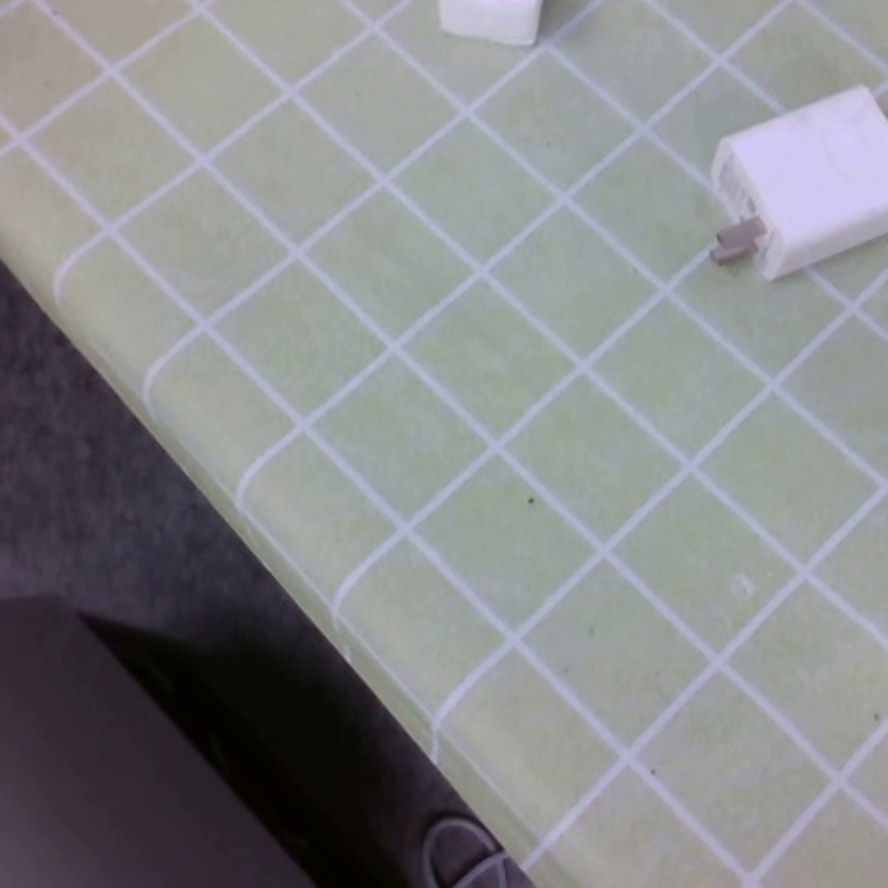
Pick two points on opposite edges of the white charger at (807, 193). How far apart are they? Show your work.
Real size ≈ 4.8 cm
Edge pixels: (778, 117), (831, 254)
Size in pixels = √((831 - 778)² + (254 - 117)²) = 147 px
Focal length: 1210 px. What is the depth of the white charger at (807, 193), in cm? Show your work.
Depth = focal length × real size / size in pixels = 1210 × 4.8 / 147 = 39.5 cm
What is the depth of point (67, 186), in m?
0.41
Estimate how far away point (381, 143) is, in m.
0.42
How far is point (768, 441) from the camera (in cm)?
38.8
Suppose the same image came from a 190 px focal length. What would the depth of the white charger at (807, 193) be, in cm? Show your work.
Depth = focal length × real size / size in pixels = 190 × 4.8 / 147 = 6.2 cm
